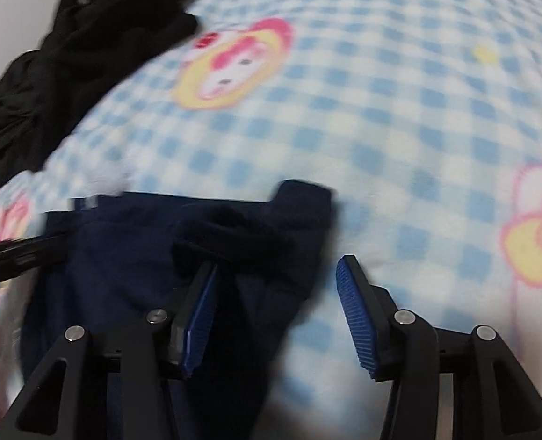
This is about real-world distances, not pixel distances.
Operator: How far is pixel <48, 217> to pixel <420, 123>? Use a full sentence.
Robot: A string stretched from pixel <48, 217> to pixel <420, 123> would measure 10.6 inches.
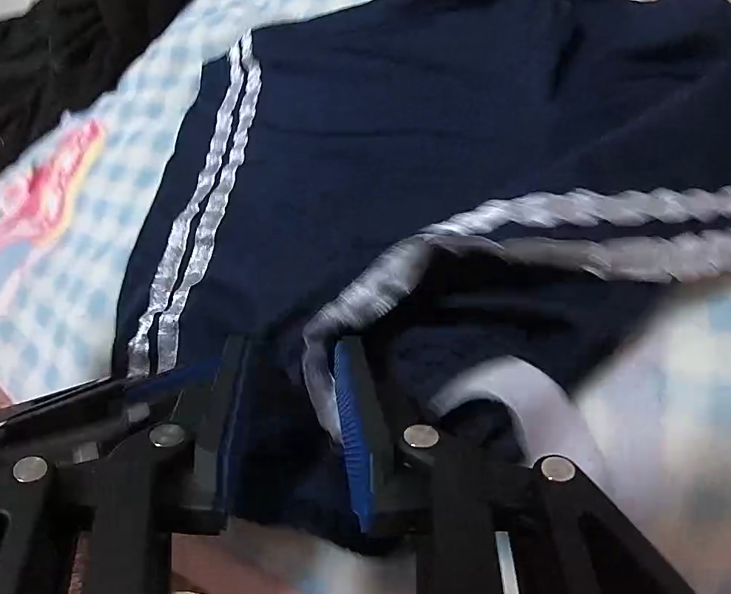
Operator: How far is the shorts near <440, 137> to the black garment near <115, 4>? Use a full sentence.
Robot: A string stretched from the shorts near <440, 137> to the black garment near <115, 4> would measure 12.5 inches.
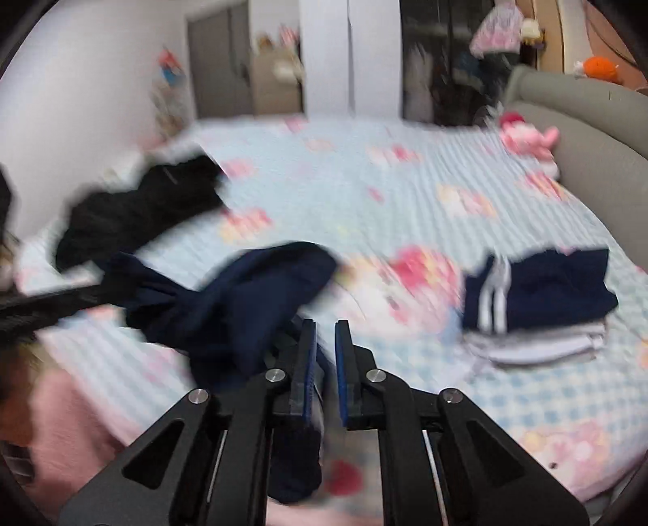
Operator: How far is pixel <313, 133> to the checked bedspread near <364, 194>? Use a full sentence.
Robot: A string stretched from pixel <313, 133> to the checked bedspread near <364, 194> would measure 25.5 inches.
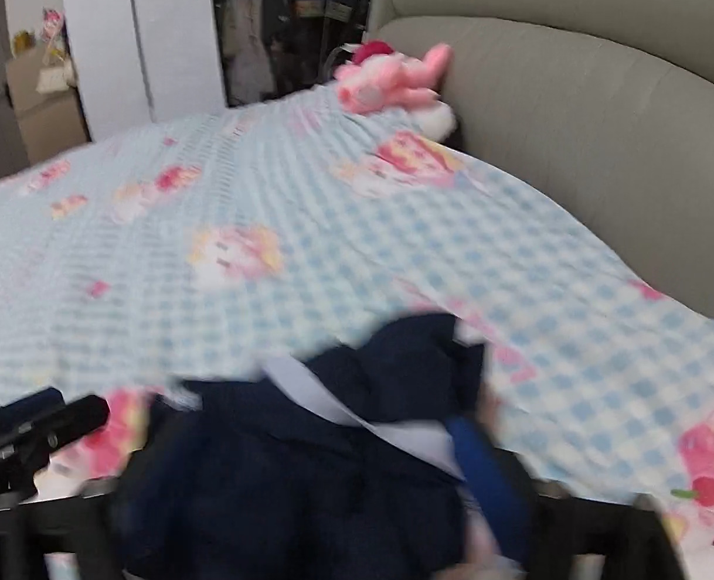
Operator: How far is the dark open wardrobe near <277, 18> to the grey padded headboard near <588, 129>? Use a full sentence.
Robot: A string stretched from the dark open wardrobe near <277, 18> to the grey padded headboard near <588, 129> would measure 63.6 inches.
